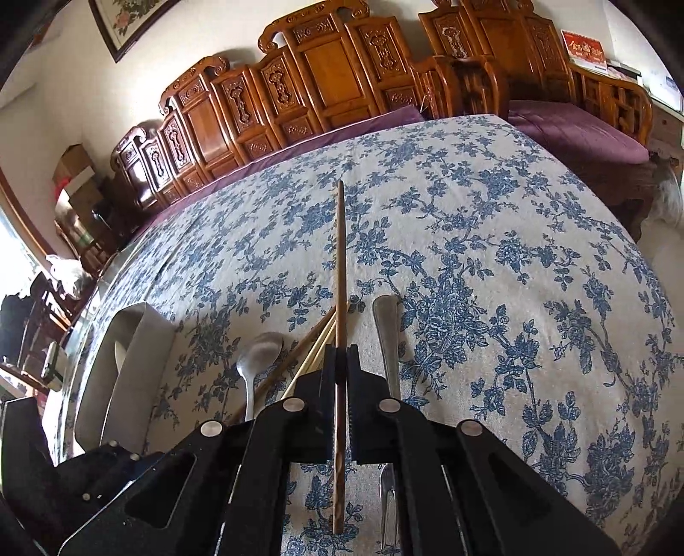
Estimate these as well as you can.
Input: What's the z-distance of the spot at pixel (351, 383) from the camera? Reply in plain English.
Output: Relative to the camera, the spot at pixel (351, 383) sits at a depth of 9.0 cm.
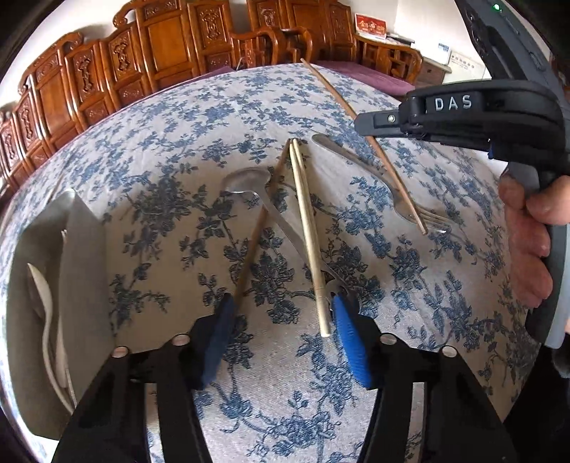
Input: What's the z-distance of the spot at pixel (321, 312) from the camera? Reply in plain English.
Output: Relative to the camera, the spot at pixel (321, 312) sits at a depth of 12.5 cm.
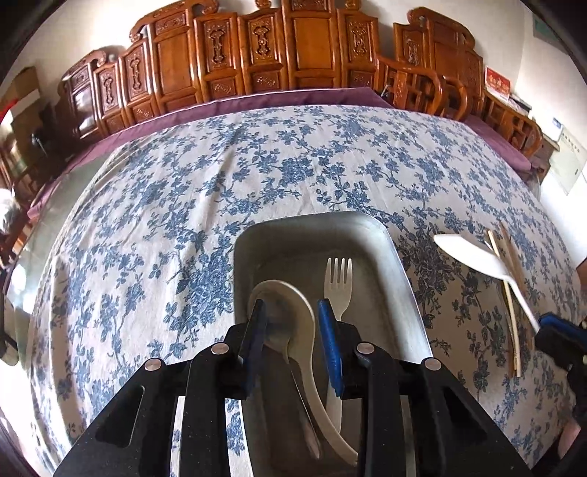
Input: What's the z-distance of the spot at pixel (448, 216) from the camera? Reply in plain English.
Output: Relative to the camera, the spot at pixel (448, 216) sits at a depth of 24.6 cm.
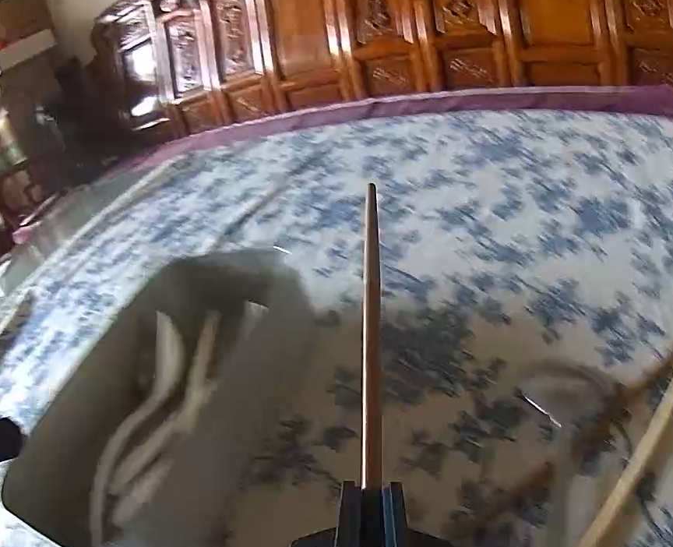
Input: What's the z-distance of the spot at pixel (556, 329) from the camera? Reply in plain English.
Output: Relative to the camera, the spot at pixel (556, 329) sits at a depth of 24.8 cm.
